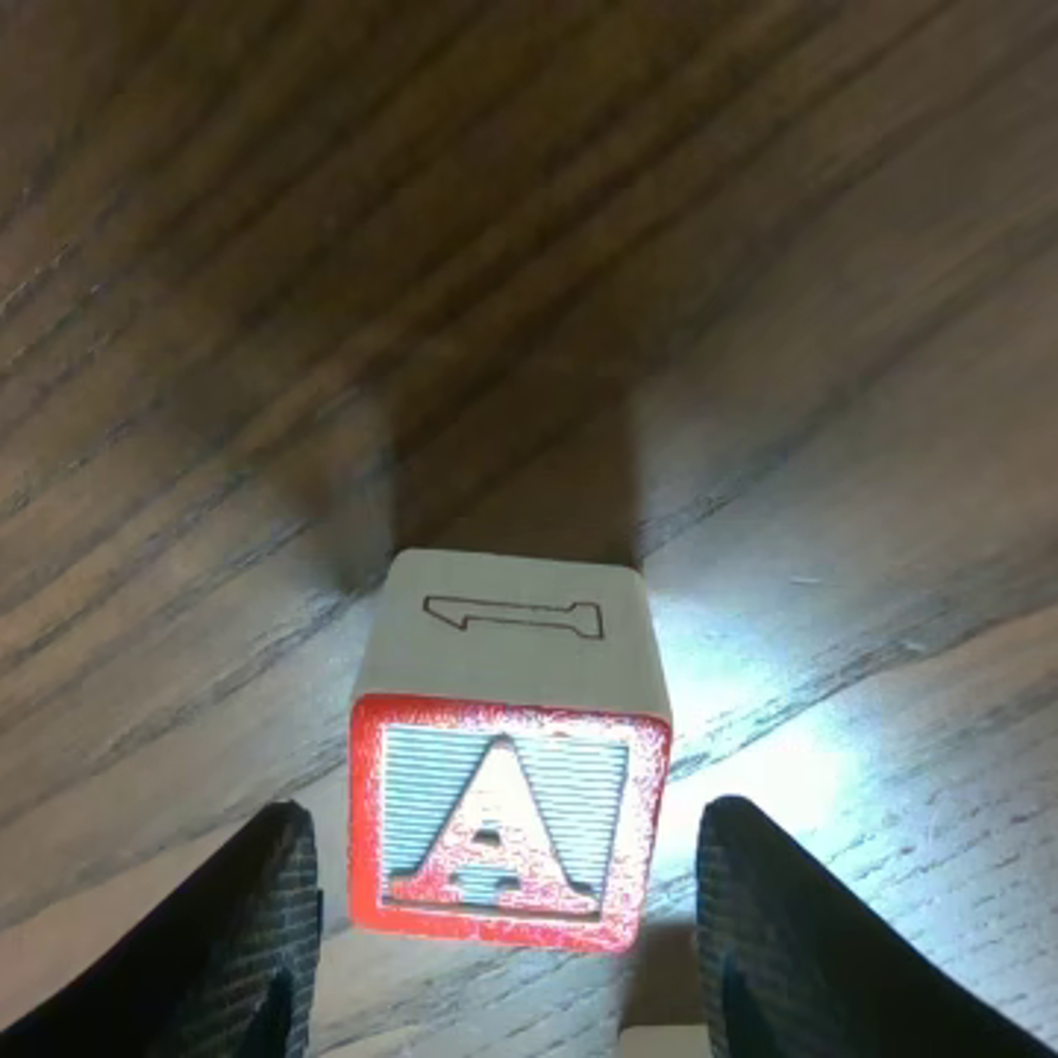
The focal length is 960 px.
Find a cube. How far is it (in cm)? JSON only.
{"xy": [509, 721], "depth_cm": 8.7}
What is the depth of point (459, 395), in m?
0.11
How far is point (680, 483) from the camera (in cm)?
10.9
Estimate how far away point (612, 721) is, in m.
0.09
